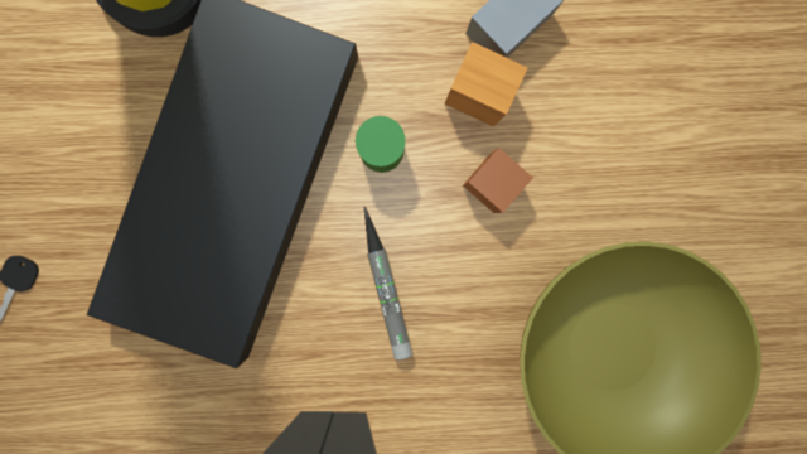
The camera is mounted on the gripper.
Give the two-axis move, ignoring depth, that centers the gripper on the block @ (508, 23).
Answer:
9.3cm to the right, then 15.7cm up
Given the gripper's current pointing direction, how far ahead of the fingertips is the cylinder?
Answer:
25.9cm
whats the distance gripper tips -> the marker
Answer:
27.8cm
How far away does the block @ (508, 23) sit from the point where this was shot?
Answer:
36.8cm
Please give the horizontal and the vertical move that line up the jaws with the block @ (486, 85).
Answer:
7.4cm to the right, then 11.0cm up
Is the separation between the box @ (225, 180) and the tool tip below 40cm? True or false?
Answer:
true
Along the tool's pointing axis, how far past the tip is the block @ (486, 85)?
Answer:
26.5cm
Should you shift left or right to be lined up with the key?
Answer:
left
